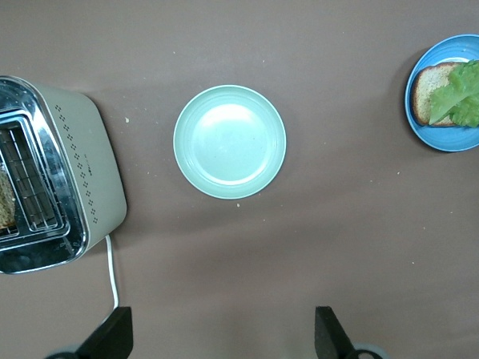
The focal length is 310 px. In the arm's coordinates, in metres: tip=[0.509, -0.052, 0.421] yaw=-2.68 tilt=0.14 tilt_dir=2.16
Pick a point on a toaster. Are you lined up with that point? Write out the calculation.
Toaster: pixel (46, 139)
Spot straight below the gripper: (234, 177)
Error right in the picture ≈ -0.230 m
Error up in the picture ≈ 0.082 m
Picture right, in the arm's axes = (cos(yaw), sin(yaw)) = (cos(-2.68), sin(-2.68)) = (-0.895, -0.445)
Picture up, in the arm's axes = (-sin(yaw), cos(yaw)) = (0.445, -0.895)
Move = error right · picture right + error up · picture up = -0.230 · (-0.895, -0.445) + 0.082 · (0.445, -0.895) = (0.242, 0.029) m
Goal = tip + move = (0.509, -0.052) + (0.242, 0.029) = (0.751, -0.023) m
Length of the move = √(0.242² + 0.029²) = 0.244 m
Lined up (within 0.02 m)? 0.244 ≥ 0.02, so no
